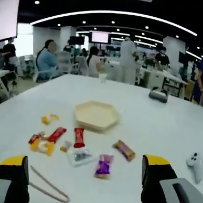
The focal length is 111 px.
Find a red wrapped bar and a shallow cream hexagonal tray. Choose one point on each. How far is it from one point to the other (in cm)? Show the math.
Red wrapped bar: at (79, 137), depth ≈ 37.6 cm
Shallow cream hexagonal tray: at (96, 116), depth ≈ 51.5 cm
Gap across the image ≈ 9.6 cm
Depth gap = 51.5 - 37.6 = 13.9 cm
Straight-line distance = √(gap across the image² + depth gap²) = √(9.6² + 13.9²) = 16.9 cm
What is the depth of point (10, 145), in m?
0.32
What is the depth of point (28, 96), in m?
0.69
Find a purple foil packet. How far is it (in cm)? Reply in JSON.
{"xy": [102, 164], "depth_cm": 27.6}
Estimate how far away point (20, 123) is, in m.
0.43
